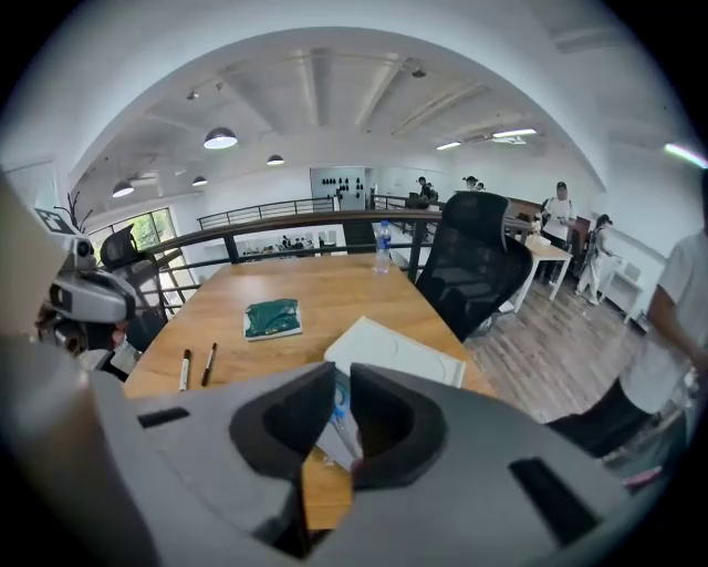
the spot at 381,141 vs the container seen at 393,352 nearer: The container seen at 393,352.
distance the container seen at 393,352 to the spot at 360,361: 0.07 m.
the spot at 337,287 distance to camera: 0.68 m.
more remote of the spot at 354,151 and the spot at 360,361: The spot at 354,151.
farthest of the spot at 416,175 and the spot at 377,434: The spot at 416,175.
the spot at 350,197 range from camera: 5.55 m.
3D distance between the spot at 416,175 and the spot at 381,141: 1.67 m.
